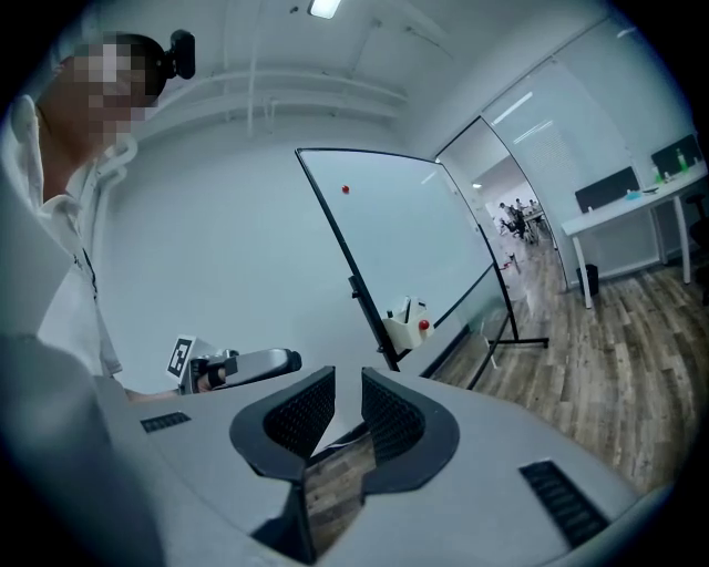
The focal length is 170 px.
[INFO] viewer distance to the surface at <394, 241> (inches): 24.8
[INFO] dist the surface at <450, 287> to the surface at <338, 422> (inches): 49.4
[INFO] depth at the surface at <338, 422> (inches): 42.0
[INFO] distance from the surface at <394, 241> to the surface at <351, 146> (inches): 77.2
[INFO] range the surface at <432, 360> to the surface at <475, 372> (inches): 17.5
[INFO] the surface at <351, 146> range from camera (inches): 70.2
